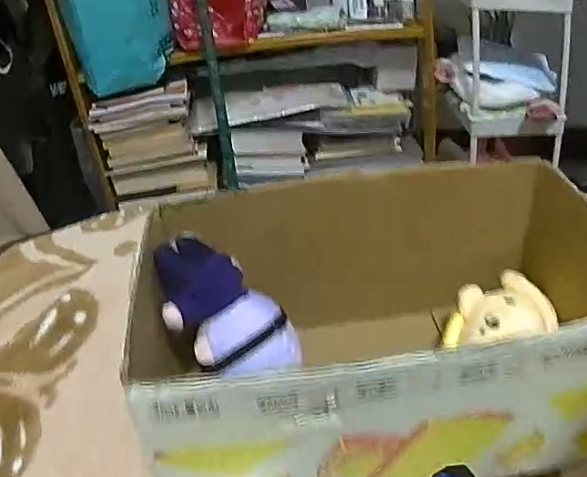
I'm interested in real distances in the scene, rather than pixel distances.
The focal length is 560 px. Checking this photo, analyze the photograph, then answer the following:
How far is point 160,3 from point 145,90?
0.569 ft

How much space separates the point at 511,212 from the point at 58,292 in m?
0.364

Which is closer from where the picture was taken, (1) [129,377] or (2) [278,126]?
(1) [129,377]

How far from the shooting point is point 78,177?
1111 mm

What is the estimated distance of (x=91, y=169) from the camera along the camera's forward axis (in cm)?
109.3

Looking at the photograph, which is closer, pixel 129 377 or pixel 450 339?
pixel 129 377

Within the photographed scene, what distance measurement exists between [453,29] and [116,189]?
29.90 inches

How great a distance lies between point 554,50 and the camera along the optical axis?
3.716ft

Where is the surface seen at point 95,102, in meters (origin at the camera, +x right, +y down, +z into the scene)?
(-0.369, -0.269, 1.008)

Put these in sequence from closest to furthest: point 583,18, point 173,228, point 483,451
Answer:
point 483,451, point 173,228, point 583,18

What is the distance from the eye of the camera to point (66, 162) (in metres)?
1.089

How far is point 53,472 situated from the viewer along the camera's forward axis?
0.294 m

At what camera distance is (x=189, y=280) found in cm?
28.8

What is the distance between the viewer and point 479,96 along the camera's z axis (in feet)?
3.048

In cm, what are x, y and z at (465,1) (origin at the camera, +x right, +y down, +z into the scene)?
(30.0, -39.9, 85.7)

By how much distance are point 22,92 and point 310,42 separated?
58.0cm

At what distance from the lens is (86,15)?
0.865 metres

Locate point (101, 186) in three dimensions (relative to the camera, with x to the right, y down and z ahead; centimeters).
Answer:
(-39.0, -11.4, 110.8)

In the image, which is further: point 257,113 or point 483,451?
point 257,113

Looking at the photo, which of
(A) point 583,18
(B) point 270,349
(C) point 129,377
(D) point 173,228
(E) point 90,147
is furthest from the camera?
(A) point 583,18

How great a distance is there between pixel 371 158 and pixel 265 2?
386 millimetres

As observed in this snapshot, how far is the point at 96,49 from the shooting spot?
2.995 feet

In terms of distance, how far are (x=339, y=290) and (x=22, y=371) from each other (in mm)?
237
